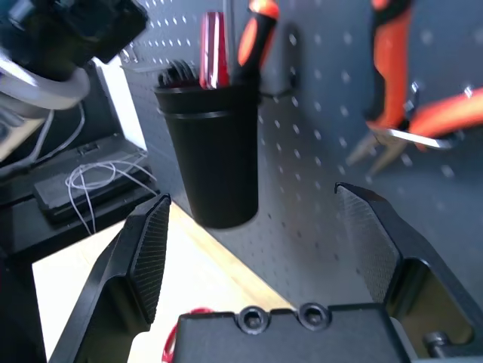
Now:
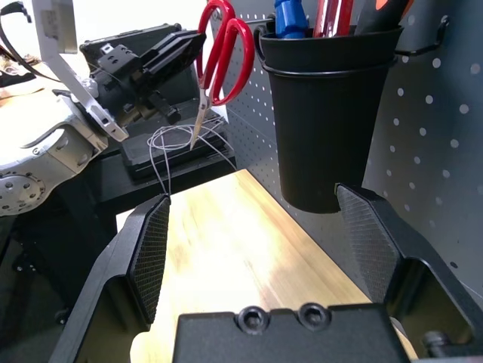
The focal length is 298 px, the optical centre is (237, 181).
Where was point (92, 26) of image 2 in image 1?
out of view
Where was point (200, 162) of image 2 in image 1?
[125, 197]
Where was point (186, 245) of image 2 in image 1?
hidden
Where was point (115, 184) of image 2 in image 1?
[30, 231]
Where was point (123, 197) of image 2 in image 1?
[39, 245]
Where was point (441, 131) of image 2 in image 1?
[308, 152]
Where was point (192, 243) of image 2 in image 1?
hidden
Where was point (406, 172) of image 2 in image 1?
[293, 187]
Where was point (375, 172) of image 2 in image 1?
[272, 189]
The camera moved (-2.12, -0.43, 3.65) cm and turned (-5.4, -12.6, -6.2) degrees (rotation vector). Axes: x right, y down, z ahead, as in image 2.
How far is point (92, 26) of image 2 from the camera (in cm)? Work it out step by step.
Same point in image 1: out of view, so can't triangulate
Depth ≈ 108.8 cm
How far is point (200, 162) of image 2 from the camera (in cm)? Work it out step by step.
Same point in image 1: (125, 197)
Lens distortion: small
Without the rotation = (125, 197) rotated by (5.4, 12.6, 6.2) degrees = (195, 161)
Parallax in x = 195 − 200 = -5 px, too small to triangulate
Depth ≈ 90.7 cm
